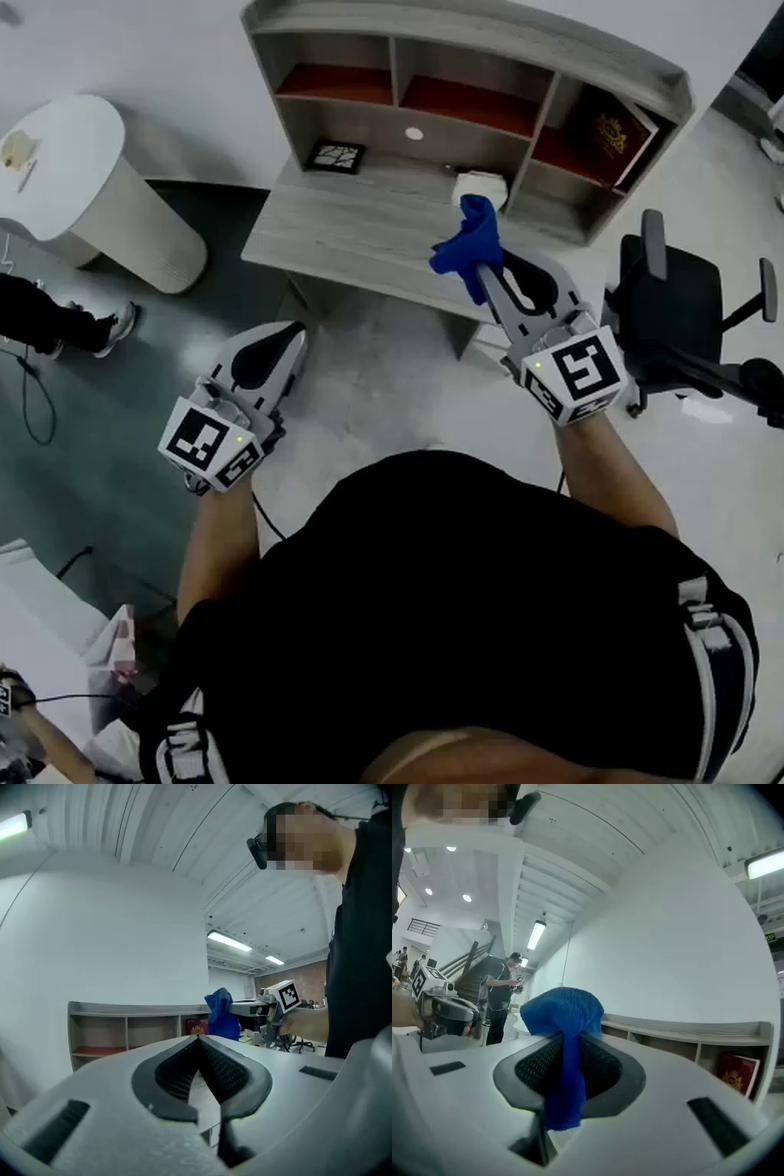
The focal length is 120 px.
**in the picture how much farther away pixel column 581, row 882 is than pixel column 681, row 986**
By about 809 millimeters.

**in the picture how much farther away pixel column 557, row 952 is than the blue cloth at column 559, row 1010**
By about 2442 millimeters.

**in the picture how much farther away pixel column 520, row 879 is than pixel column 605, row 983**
By about 200 millimeters.

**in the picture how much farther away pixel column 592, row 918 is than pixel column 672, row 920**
By about 877 millimeters.

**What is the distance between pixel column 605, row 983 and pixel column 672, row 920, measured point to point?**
The distance is about 656 millimeters.

